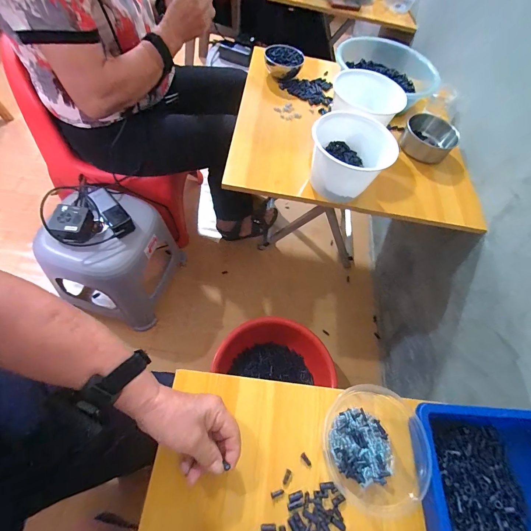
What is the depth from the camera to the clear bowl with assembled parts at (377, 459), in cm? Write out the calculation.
Opposite edges: (377, 385), (377, 516)
True size parallel to the image plane ≈ 17.0 cm
Size in the image = 516 - 385 = 131 px
Focal length ≈ 300 px
Distance = focal length * true size / size in the image = 300 * 17.0 / 131 = 38.9 cm
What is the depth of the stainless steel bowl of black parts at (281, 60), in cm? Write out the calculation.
Opposite edges: (264, 61), (304, 61)
True size parallel to the image plane ≈ 11.4 cm
Size in the image = 304 - 264 = 40 px
Distance = focal length * true size / size in the image = 300 * 11.4 / 40 = 85.5 cm
